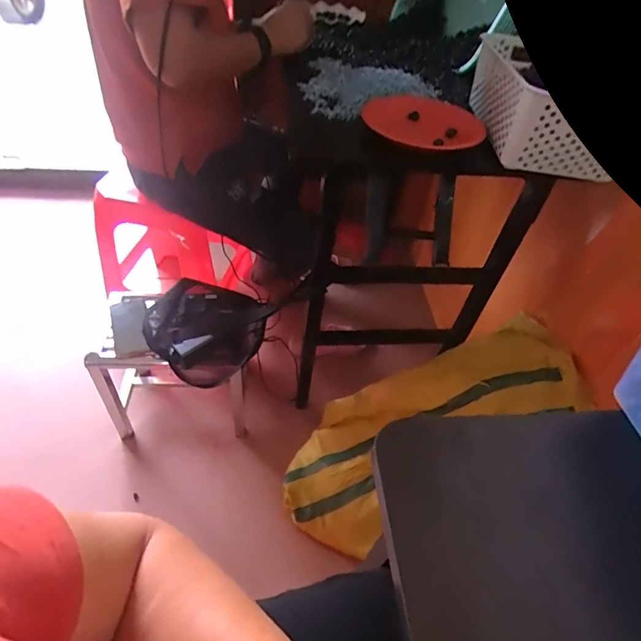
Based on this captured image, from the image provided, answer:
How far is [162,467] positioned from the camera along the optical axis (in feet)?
3.721

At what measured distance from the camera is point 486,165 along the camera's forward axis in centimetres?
76.4

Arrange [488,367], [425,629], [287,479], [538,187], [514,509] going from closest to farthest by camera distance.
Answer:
1. [425,629]
2. [514,509]
3. [538,187]
4. [488,367]
5. [287,479]

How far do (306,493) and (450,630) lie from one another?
78.5 cm

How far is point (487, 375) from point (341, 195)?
1.555ft

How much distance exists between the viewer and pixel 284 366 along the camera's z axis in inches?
51.93

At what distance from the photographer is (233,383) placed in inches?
47.20

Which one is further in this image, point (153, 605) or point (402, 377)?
point (402, 377)

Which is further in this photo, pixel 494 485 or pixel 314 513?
pixel 314 513

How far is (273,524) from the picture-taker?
41.83 inches

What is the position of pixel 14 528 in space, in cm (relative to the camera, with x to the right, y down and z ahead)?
(-14.6, 9.9, 20.9)

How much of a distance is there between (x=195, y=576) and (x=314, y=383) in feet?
3.341

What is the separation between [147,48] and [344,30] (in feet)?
1.613

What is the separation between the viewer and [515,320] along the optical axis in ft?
3.267

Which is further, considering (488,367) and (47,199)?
(47,199)

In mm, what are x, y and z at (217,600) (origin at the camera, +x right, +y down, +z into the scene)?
(-63, 170, 266)

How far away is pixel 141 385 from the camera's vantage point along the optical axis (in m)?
1.129

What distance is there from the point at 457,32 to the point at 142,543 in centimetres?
118.9

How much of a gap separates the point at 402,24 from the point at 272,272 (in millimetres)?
746

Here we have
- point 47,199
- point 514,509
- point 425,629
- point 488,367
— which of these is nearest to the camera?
point 425,629

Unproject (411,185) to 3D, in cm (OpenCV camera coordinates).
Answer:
(16.8, -25.0, 80.8)

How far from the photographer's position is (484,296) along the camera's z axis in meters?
0.939

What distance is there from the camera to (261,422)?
47.61 inches
